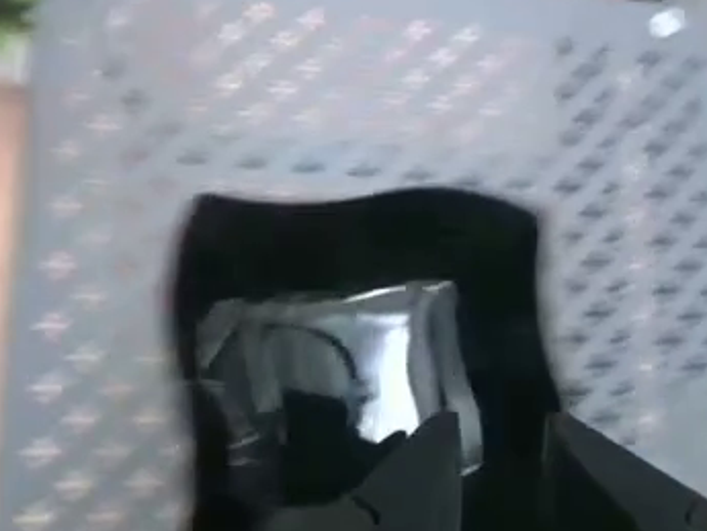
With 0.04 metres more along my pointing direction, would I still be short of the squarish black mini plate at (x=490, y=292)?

yes

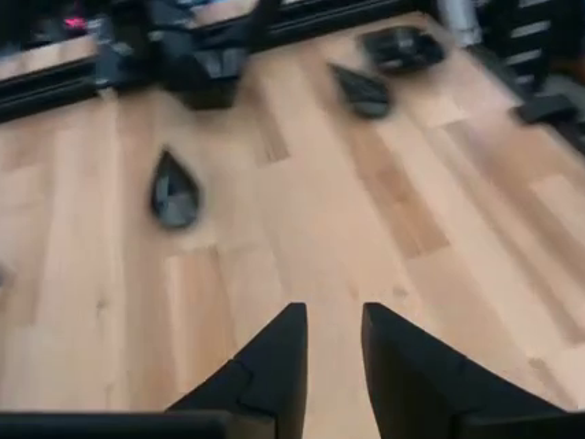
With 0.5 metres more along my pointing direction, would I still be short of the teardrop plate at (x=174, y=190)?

no

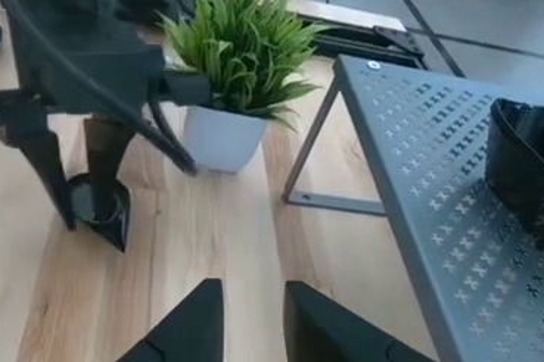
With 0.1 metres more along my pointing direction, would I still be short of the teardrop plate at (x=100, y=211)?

yes

